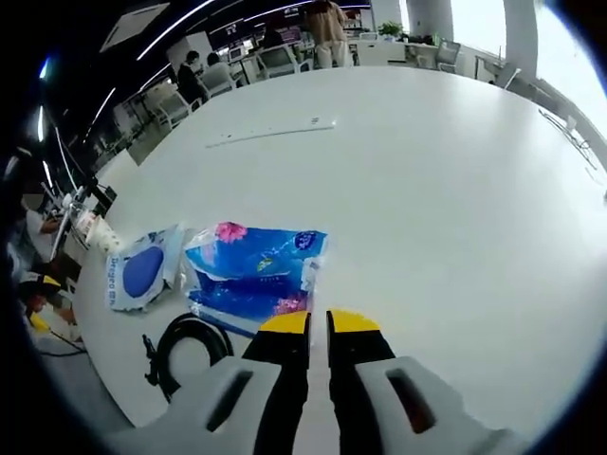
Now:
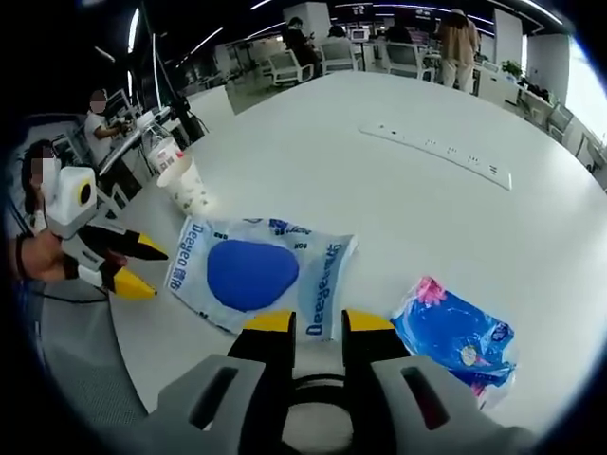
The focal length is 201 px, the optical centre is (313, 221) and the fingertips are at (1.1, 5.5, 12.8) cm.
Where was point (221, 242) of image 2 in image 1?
[127, 261]
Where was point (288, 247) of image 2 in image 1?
[156, 245]
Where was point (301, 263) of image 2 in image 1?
[164, 250]
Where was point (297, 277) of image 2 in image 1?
[163, 258]
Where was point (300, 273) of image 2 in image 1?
[164, 255]
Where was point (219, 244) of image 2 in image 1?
[127, 263]
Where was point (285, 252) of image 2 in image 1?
[156, 248]
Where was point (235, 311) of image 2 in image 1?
[139, 296]
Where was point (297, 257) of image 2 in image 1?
[161, 247]
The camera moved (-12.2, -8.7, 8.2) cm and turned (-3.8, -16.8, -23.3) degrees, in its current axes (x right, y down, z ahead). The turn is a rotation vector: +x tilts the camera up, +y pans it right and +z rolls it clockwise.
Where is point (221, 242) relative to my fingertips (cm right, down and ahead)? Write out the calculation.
Match in image 1: (127, 261)
Lens distortion: too large to triangulate
Depth ≈ 21.8 cm
Right of the camera ≈ -10.8 cm
Down from the camera ≈ 2.4 cm
Offset = (right, down, depth) - fingertips = (-10.8, 2.4, 21.8) - (1.1, 5.5, 12.8) = (-11.9, -3.1, 9.0) cm
Between the fingers? no
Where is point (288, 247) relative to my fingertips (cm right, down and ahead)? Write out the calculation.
Match in image 1: (156, 245)
Lens distortion: too large to triangulate
Depth ≈ 20.1 cm
Right of the camera = (x - centre x) · depth / focal length = (288 - 313) · 20.1 / 201 = -2.5 cm
Down from the camera = (y - centre y) · depth / focal length = (247 - 221) · 20.1 / 201 = 2.6 cm
Offset = (right, down, depth) - fingertips = (-2.5, 2.6, 20.1) - (1.1, 5.5, 12.8) = (-3.6, -2.9, 7.3) cm
Between the fingers? no
